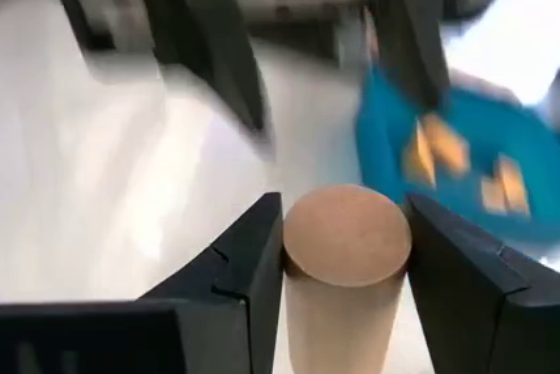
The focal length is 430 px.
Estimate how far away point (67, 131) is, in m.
0.360
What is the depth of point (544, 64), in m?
3.227
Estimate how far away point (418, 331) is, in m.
0.333
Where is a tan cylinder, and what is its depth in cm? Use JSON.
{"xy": [347, 230], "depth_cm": 9.4}
